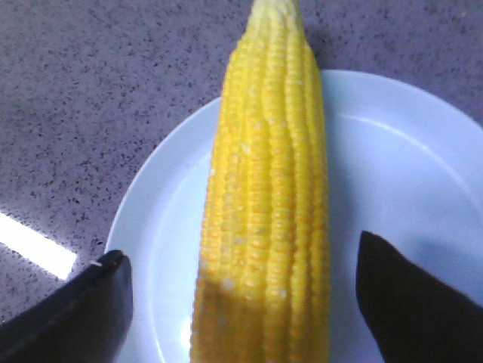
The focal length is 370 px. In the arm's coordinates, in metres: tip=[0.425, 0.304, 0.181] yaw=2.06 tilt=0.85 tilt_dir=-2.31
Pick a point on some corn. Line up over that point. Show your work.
Corn: pixel (264, 190)
Where the gripper would land: (257, 278)
Error right in the image ≈ 0.006 m
Error up in the image ≈ 0.028 m
Image right, in the arm's axes = (cos(yaw), sin(yaw)) = (cos(2.06), sin(2.06)) = (-0.470, 0.883)
Image up, in the arm's axes = (-sin(yaw), cos(yaw)) = (-0.883, -0.470)
Move = error right × image right + error up × image up = 0.006 × (-0.470, 0.883) + 0.028 × (-0.883, -0.470) = (-0.028, -0.008) m
Target = tip + move = (0.425, 0.304) + (-0.028, -0.008) = (0.397, 0.296) m
Distance to move = √((-0.028)² + (-0.008)²) = 0.029 m
Lined up before the move (within 0.02 m)? 0.029 ≥ 0.02, so no
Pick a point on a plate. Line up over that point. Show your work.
Plate: pixel (392, 151)
Where the gripper would land: (257, 278)
Error right in the image ≈ 0.052 m
Error up in the image ≈ 0.059 m
Image right, in the arm's axes = (cos(yaw), sin(yaw)) = (cos(2.06), sin(2.06)) = (-0.470, 0.883)
Image up, in the arm's axes = (-sin(yaw), cos(yaw)) = (-0.883, -0.470)
Move = error right × image right + error up × image up = 0.052 × (-0.470, 0.883) + 0.059 × (-0.883, -0.470) = (-0.077, 0.018) m
Target = tip + move = (0.425, 0.304) + (-0.077, 0.018) = (0.348, 0.322) m
Distance to move = √((-0.077)² + 0.018²) = 0.079 m
Lined up before the move (within 0.02 m)? 0.079 ≥ 0.02, so no
